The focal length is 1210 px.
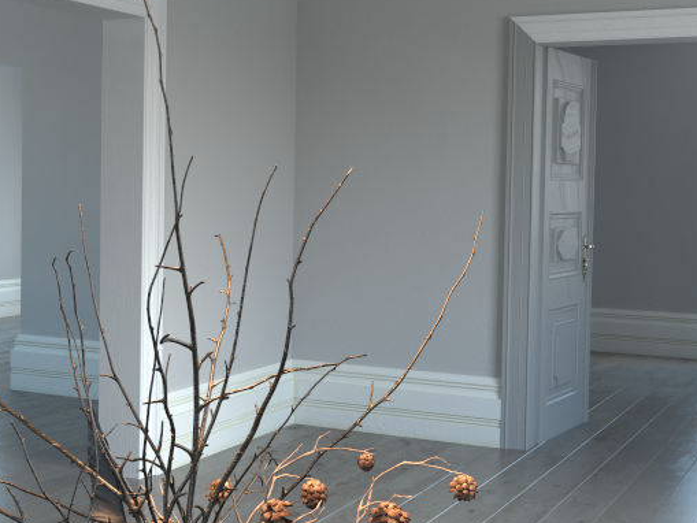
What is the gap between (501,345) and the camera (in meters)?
6.35

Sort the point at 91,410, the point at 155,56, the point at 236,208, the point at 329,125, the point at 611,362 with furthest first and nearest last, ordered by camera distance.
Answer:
the point at 611,362 → the point at 329,125 → the point at 236,208 → the point at 155,56 → the point at 91,410

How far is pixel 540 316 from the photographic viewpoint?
6426 millimetres

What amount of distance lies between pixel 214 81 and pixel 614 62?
16.6ft

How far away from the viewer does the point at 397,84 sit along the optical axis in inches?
256

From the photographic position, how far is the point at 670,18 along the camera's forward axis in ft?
19.4

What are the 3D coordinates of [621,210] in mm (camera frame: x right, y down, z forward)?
(2208, -422, 10080)

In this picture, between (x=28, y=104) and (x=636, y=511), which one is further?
(x=28, y=104)

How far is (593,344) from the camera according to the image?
10189mm

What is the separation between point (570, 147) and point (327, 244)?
1.41 metres

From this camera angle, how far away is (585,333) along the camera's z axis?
23.2ft

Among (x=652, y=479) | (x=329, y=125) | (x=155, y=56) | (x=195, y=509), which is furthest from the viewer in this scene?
(x=329, y=125)

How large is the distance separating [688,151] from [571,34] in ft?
13.4

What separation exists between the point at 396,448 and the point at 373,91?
6.23 feet

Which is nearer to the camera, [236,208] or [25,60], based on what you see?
[236,208]

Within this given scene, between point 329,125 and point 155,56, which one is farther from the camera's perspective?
point 329,125

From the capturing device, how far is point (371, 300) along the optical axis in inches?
261

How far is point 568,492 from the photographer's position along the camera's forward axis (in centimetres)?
548

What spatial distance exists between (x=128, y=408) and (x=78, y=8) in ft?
5.86

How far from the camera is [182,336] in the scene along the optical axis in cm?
575

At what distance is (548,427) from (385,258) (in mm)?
1245

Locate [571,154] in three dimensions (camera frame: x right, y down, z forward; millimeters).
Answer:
(1204, -585, 6679)

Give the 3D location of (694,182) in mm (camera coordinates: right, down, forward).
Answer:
(2731, -628, 9843)
